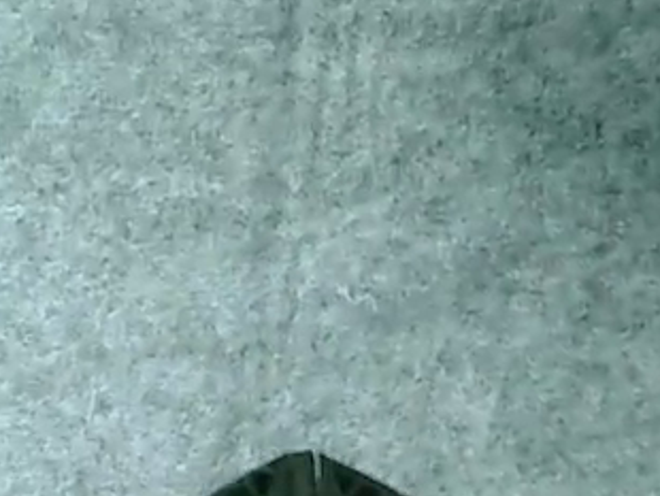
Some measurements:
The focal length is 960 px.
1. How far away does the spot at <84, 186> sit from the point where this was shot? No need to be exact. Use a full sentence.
In this image, the depth of the spot at <84, 186> is roughly 201 mm.
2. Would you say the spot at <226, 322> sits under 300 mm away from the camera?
Yes
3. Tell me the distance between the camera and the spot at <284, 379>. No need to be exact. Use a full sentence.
Along the camera's viewing axis, the spot at <284, 379> is 202 mm out.
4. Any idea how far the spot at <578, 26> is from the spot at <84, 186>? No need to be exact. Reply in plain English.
Straight-line distance, the spot at <578, 26> to the spot at <84, 186>: 103 mm.
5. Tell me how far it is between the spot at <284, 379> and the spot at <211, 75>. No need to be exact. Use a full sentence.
distance from the spot at <284, 379> to the spot at <211, 75> is roughly 64 mm
